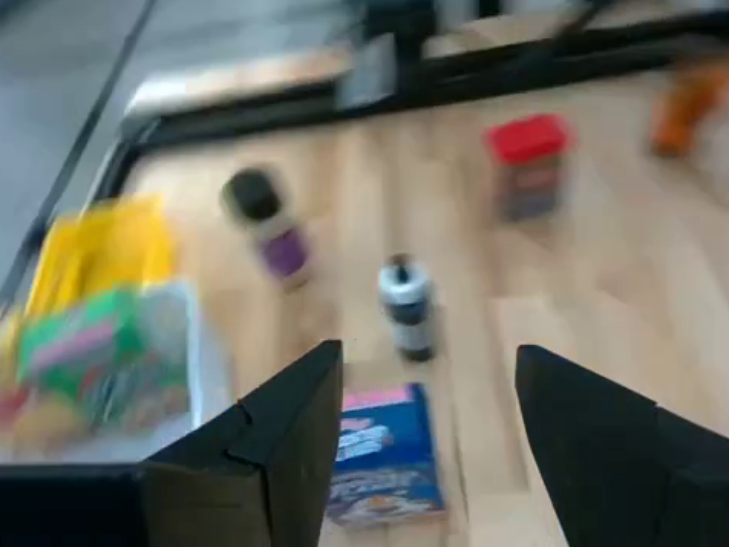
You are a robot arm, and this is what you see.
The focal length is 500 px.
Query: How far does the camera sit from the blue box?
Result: approximately 9.8 inches
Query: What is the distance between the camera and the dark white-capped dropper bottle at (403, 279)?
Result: approximately 13.0 inches
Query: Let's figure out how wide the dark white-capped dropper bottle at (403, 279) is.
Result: approximately 1.2 inches
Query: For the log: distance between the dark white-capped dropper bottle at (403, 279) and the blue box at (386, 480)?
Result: approximately 5.1 inches
